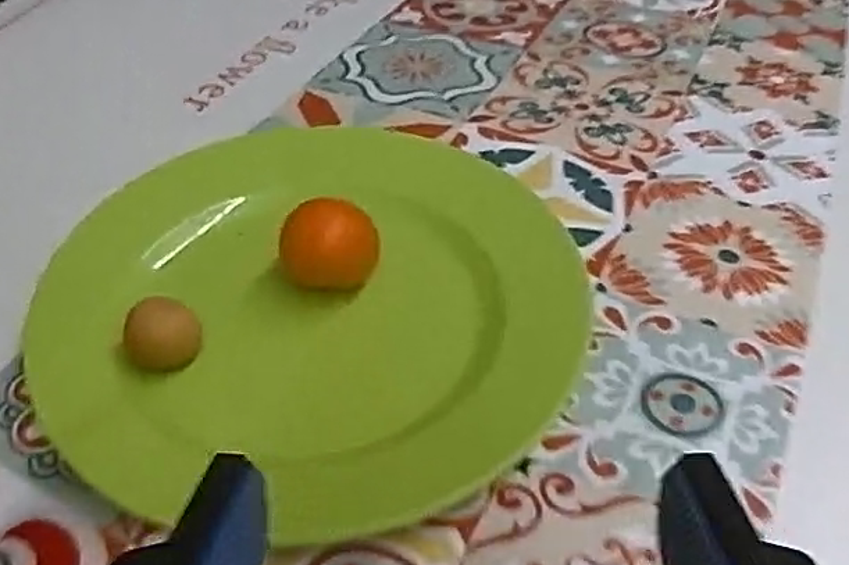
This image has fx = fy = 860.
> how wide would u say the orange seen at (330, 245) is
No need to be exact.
approx. 39 millimeters
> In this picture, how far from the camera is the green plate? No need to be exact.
approx. 299 millimeters
